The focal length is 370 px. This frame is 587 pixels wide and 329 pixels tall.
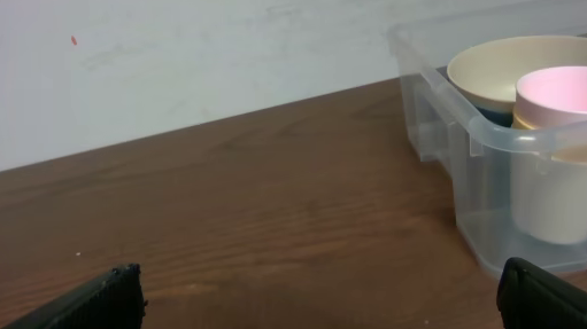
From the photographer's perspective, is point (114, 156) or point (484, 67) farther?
point (114, 156)

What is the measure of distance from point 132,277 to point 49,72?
22.16 inches

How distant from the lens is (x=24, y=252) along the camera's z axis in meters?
0.420

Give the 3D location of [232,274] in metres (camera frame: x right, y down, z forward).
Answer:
(-0.053, 0.096, 0.334)

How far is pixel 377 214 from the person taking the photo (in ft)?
1.181

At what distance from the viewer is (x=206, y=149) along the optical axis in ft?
1.779

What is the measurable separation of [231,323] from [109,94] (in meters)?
0.425

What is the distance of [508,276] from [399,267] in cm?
22.5

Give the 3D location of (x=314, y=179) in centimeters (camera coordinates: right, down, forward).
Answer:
(2.4, 1.7, 42.9)

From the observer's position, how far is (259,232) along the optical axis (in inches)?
14.75

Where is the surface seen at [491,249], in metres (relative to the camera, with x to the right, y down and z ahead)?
(0.145, 0.062, 0.268)

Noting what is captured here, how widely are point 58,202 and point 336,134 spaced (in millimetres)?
372

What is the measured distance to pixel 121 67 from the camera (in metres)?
0.550

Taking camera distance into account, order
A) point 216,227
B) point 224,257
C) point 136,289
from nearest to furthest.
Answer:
point 136,289, point 224,257, point 216,227

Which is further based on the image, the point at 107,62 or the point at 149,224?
the point at 107,62

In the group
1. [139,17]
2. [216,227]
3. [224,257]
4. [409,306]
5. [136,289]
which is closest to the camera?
[136,289]

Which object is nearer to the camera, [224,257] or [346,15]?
[224,257]

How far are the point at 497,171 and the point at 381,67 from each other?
1.382 ft

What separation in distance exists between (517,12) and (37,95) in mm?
649

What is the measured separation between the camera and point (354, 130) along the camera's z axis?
506 millimetres

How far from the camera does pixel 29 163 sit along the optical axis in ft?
1.996

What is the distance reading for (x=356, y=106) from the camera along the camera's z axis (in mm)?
567

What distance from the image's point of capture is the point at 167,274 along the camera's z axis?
13.78 inches
